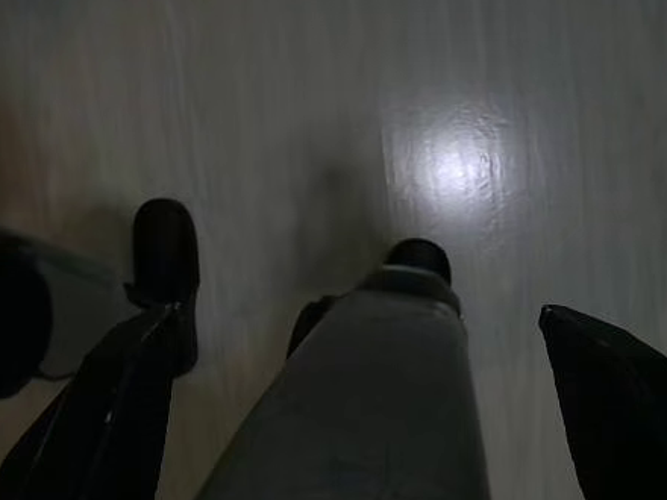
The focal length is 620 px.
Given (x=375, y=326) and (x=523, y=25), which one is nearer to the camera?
(x=375, y=326)

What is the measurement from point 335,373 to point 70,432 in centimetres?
8.8

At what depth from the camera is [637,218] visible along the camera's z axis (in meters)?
0.579

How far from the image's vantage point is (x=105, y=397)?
0.261ft

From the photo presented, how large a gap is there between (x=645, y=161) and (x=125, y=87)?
1.696 ft

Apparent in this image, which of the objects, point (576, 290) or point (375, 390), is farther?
point (576, 290)

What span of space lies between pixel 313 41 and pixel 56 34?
0.900 feet

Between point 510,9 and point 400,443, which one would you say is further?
point 510,9

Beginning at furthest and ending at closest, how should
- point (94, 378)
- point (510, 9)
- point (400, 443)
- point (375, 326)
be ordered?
point (510, 9) > point (375, 326) > point (400, 443) > point (94, 378)

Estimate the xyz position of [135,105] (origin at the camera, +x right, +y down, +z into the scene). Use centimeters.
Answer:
(-20.7, -15.2, 62.3)

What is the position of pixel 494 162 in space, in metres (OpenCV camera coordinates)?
(0.154, -0.084, 0.587)

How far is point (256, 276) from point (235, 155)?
0.419ft

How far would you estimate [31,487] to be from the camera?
6.8cm

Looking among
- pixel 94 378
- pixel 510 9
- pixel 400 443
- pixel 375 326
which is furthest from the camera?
pixel 510 9

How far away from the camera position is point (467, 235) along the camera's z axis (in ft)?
1.969

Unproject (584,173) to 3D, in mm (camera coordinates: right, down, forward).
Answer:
(236, -73, 579)

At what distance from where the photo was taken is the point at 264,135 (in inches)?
24.01

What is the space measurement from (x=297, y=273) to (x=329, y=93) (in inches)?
7.23

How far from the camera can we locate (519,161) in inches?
23.00

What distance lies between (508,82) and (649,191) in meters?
0.166

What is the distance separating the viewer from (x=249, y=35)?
1.960 ft

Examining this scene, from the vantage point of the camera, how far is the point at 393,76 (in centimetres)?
58.7

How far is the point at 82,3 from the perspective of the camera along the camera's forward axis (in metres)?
0.618
